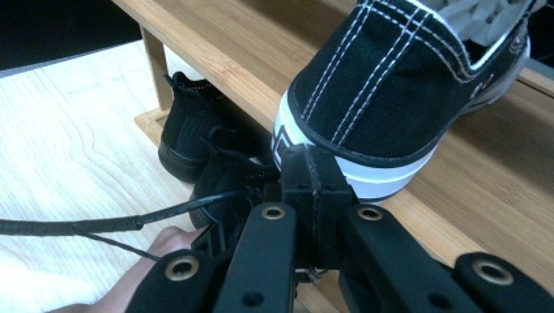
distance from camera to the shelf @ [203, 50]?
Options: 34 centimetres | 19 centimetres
19 centimetres
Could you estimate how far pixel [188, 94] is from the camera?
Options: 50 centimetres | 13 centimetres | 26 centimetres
26 centimetres
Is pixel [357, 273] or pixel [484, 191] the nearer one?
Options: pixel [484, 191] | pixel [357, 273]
pixel [357, 273]
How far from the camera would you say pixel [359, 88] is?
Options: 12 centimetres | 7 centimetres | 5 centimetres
12 centimetres
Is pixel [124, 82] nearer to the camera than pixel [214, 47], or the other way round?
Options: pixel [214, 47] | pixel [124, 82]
pixel [214, 47]
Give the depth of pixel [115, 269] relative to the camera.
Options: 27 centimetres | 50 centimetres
27 centimetres
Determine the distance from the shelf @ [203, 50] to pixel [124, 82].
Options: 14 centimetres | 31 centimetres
31 centimetres
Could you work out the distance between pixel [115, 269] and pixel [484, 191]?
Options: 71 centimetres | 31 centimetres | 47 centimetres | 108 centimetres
31 centimetres
